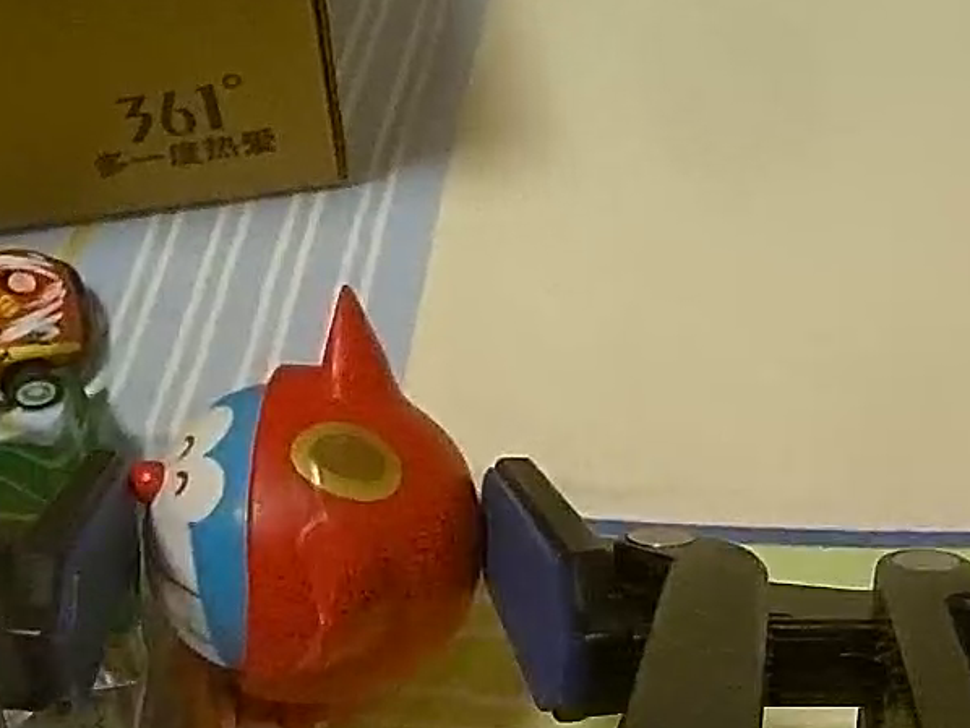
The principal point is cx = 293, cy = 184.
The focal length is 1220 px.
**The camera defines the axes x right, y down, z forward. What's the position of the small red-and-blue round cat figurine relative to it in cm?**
(0.0, 3.4, 12.3)

